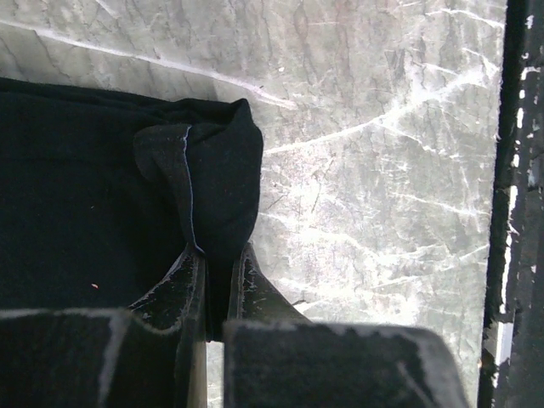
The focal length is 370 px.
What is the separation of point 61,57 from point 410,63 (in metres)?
0.143

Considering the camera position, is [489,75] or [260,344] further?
[489,75]

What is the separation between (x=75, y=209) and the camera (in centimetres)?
12.8

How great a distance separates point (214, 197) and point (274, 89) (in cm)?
6.3

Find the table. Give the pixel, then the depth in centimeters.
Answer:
(366,170), 17.4 centimeters

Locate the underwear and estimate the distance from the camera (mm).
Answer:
(70, 195), 127 mm

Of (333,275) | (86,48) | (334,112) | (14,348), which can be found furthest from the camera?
(333,275)

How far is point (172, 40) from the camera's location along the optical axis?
5.39 inches

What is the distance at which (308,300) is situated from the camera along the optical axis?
0.605 feet

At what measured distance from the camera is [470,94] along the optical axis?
0.179 m

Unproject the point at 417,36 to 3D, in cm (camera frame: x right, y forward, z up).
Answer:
(6.3, 16.4, 7.3)

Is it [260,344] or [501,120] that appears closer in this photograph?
[260,344]

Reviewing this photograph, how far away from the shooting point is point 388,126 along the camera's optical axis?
172 millimetres

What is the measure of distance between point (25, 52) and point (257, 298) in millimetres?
120

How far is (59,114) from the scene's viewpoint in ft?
0.386

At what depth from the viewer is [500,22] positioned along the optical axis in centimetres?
17.4

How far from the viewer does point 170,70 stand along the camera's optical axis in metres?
0.139

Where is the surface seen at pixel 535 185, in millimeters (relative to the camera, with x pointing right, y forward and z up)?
(138, 203, 10)

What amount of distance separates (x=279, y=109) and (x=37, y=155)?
3.68 inches
